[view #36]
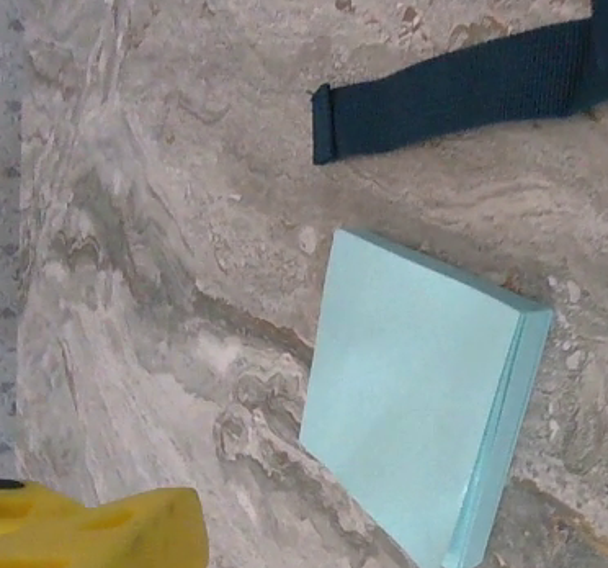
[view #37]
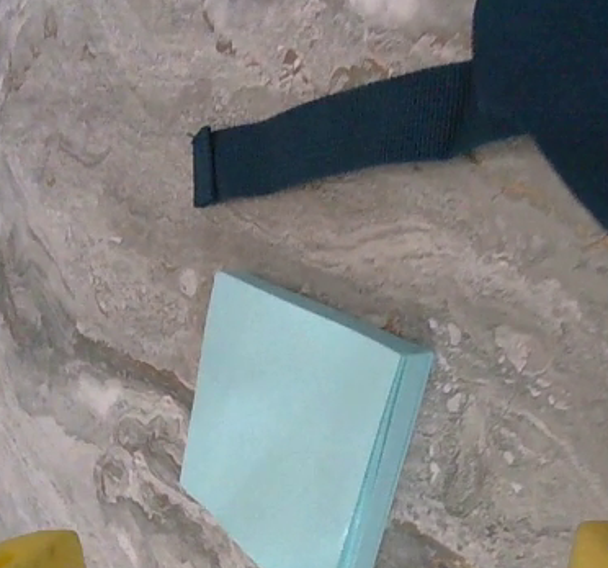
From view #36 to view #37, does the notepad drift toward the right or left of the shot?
left
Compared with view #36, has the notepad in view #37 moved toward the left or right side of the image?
left
